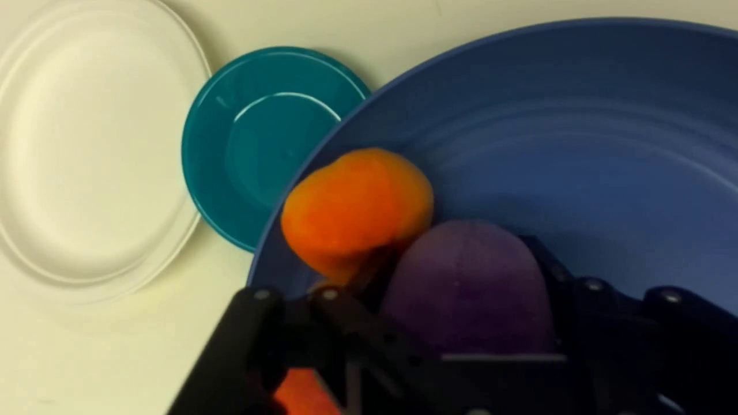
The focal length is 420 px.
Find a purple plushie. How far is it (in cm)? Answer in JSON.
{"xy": [464, 295], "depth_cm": 12.0}
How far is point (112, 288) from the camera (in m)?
0.222
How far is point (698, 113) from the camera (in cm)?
15.4
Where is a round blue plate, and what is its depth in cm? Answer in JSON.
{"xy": [280, 95], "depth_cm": 20.2}
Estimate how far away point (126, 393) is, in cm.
23.3
